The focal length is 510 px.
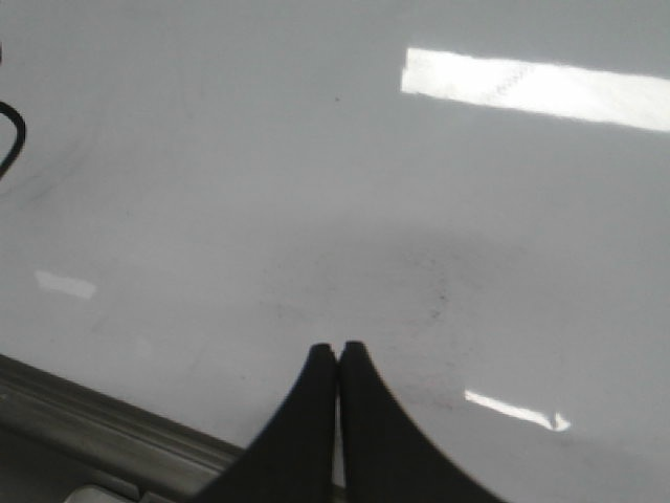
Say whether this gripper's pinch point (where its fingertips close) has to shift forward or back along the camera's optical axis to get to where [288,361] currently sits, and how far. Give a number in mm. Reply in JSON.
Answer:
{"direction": "forward", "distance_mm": 44}

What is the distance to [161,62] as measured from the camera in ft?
0.61

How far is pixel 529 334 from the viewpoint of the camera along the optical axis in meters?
0.15

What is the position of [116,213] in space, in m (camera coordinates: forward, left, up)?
(0.179, 0.077, 0.010)

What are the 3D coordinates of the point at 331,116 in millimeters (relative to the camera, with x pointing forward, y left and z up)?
(171, 3, 41)

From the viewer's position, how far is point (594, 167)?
153 millimetres

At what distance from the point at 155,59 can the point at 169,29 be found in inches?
0.47

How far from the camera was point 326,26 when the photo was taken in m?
0.18

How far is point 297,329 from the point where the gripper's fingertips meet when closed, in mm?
47

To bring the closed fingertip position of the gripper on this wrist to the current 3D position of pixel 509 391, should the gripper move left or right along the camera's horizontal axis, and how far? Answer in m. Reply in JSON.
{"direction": "right", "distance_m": 0.048}

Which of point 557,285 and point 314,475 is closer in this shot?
point 314,475

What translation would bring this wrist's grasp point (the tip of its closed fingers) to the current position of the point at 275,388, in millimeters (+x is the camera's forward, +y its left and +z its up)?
(43, 20, -14)

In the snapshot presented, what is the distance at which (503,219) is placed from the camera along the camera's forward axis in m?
0.16

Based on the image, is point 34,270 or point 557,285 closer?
point 557,285

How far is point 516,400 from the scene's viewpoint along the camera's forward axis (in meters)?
0.15

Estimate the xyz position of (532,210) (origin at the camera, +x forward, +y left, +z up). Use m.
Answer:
(0.155, -0.058, 0.009)

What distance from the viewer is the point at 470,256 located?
156 mm

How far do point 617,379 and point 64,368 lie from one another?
172mm

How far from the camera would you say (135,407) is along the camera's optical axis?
0.543ft

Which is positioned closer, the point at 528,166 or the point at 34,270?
the point at 528,166

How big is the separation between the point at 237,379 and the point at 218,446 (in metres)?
0.02

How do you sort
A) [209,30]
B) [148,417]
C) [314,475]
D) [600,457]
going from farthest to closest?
[209,30]
[148,417]
[600,457]
[314,475]

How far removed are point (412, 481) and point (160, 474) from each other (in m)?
0.12

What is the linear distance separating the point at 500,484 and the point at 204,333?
0.326 ft

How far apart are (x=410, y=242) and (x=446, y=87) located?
51 mm

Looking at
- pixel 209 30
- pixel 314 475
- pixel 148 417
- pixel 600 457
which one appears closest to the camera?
pixel 314 475

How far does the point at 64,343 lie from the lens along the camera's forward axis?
0.17m
